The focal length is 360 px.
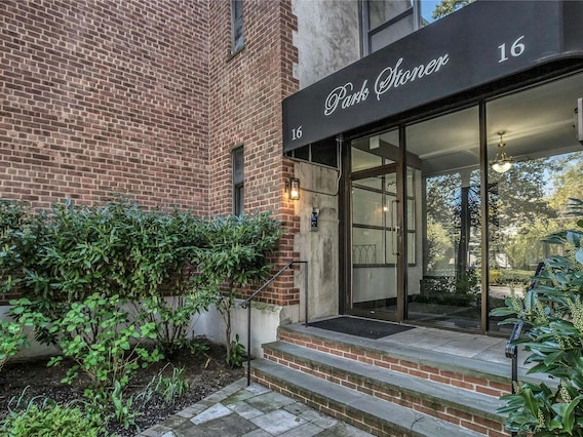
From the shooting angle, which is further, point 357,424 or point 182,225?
point 182,225

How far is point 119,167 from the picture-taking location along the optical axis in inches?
211

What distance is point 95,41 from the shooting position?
5.19 metres

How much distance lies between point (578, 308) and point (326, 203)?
12.5 feet

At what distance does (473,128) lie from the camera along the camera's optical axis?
407 centimetres

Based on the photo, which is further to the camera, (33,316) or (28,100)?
(28,100)

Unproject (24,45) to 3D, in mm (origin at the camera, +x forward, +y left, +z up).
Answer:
(4661, 3381, 2191)

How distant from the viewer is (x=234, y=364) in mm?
4367

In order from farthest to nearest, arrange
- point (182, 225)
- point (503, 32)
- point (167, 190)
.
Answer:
point (167, 190), point (182, 225), point (503, 32)

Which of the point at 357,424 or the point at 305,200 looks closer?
the point at 357,424

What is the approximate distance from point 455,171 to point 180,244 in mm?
3818

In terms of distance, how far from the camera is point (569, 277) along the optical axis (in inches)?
62.0

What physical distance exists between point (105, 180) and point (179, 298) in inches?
82.1

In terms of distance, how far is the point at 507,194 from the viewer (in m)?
4.62

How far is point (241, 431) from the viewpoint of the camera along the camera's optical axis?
2.89 metres

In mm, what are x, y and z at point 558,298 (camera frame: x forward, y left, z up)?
(1563, -1198, -356)

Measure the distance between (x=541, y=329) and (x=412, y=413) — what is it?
64.9 inches

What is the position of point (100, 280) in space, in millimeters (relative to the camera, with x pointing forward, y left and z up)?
(4137, 2163, -703)

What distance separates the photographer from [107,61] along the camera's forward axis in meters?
5.28

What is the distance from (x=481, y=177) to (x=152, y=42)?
17.1 feet

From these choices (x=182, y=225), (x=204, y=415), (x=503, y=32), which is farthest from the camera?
(x=182, y=225)

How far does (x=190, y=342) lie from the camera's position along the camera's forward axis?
4.88 meters

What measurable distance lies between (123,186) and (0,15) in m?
2.44
